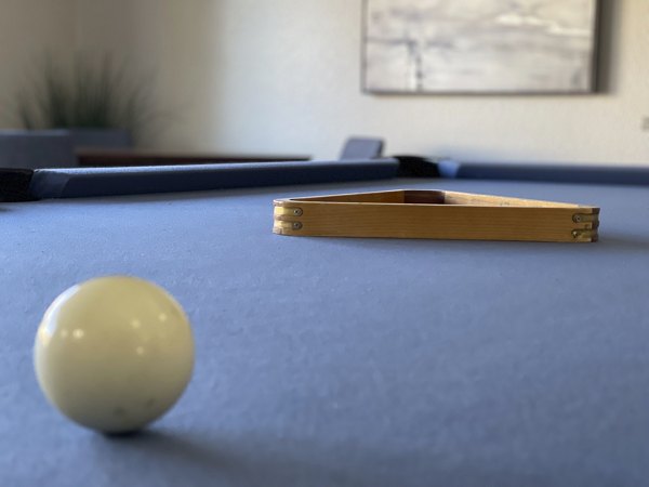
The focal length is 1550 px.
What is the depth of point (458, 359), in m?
1.051
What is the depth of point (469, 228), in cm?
136.3
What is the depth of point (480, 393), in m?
1.013
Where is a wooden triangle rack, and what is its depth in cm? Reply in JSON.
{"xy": [435, 215], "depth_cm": 137.1}
